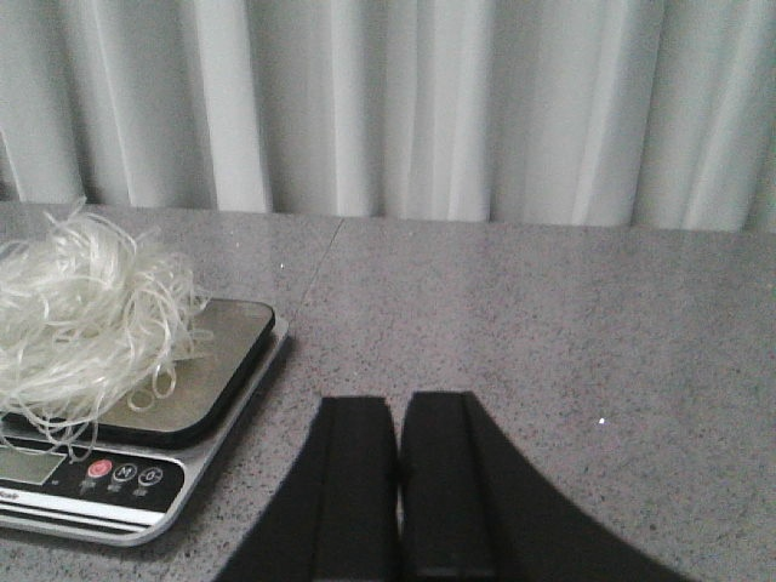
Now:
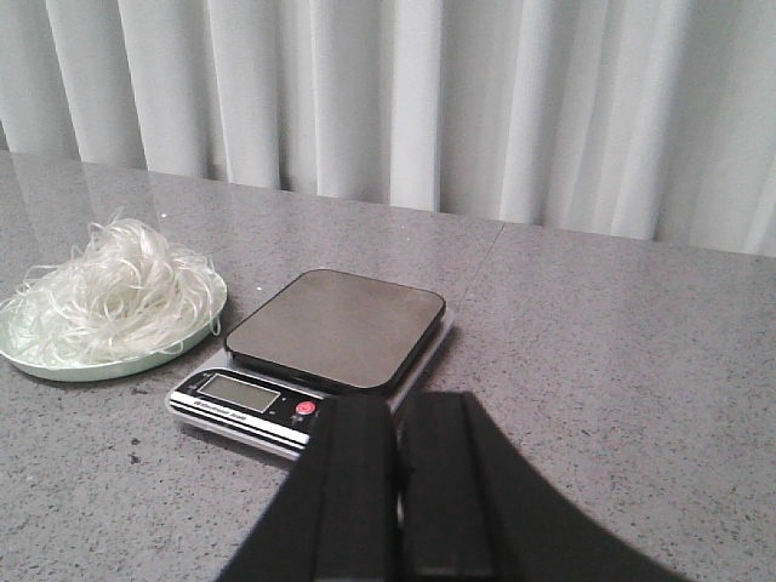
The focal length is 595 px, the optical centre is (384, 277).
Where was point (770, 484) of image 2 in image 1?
[620, 458]
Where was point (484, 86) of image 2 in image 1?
[302, 72]
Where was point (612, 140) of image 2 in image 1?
[438, 121]
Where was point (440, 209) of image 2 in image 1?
[274, 208]
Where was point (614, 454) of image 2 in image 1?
hidden
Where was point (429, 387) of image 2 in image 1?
[266, 412]
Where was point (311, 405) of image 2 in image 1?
[106, 464]
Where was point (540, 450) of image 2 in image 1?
hidden
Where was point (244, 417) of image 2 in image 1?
[16, 495]
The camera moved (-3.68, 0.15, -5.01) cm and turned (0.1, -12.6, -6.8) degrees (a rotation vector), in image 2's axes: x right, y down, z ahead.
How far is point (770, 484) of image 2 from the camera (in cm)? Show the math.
Match in image 1: (620, 458)
Lens distortion: small
Corrected for the turn = (620, 458) rotated by (-0.1, 12.6, 6.8) degrees = (761, 519)
Parallax in y = 519 − 484 = 35 px
Pixels from centre = 519 − 277 = 242 px
Depth = (focal length × move down − pixels from centre × move ahead) ÷ parallax = (595 × 0.15 − 242 × (-5.01)) ÷ 35 = (89.25 − (-1212.42)) ÷ 35 = 1301.67 ÷ 35 = 37.2 cm
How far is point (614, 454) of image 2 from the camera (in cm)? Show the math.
Match in image 1: hidden, so can't triangulate
Depth ≈ 39.6 cm
